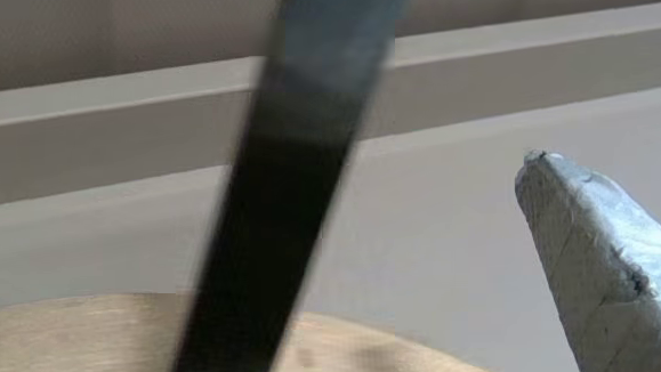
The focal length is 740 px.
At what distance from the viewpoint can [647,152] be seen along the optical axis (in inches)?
10.70

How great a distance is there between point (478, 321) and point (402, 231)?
0.112 ft

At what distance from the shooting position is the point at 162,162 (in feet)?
0.696

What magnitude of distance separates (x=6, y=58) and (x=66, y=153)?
0.038m

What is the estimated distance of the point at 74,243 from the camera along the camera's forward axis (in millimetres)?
192

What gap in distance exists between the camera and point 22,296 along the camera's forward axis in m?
0.177

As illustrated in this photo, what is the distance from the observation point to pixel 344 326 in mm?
182

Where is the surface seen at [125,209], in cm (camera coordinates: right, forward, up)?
(-5.8, 20.4, -0.7)

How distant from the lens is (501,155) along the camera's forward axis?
25.5 centimetres

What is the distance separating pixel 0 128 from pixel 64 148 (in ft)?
0.061

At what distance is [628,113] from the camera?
28.6 cm

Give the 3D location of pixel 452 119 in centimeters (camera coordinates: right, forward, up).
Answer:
(3.8, 25.9, 2.2)

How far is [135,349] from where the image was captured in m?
0.164

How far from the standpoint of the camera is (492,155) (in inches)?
10.00

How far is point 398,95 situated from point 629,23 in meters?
0.087

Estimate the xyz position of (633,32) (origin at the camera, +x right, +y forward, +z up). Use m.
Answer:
(0.097, 0.271, 0.050)
